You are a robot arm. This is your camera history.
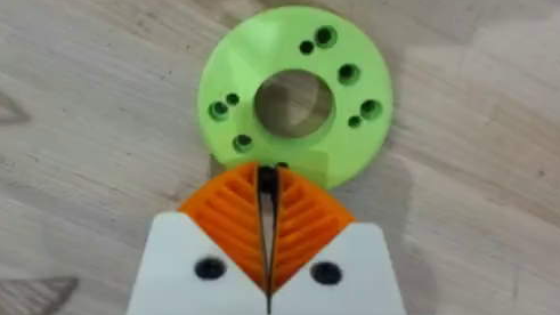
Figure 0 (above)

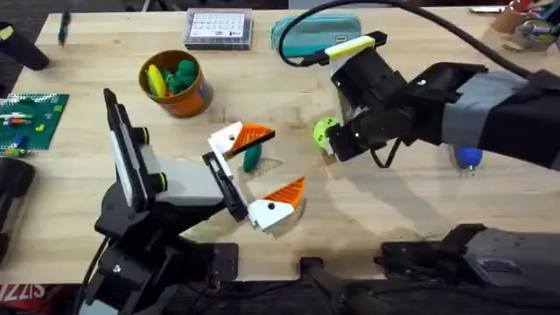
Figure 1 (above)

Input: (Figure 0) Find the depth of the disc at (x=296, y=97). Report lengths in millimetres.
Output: 211
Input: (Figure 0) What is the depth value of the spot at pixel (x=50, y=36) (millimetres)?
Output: 200
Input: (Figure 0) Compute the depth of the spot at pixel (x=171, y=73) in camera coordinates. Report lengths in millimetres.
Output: 207
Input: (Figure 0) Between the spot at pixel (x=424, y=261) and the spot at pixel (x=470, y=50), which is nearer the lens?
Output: spot at pixel (x=470, y=50)
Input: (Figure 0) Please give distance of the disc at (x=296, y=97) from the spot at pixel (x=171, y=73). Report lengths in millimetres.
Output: 64
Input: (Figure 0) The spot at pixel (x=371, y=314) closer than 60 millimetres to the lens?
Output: No.
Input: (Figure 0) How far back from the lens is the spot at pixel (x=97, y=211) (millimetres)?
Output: 233
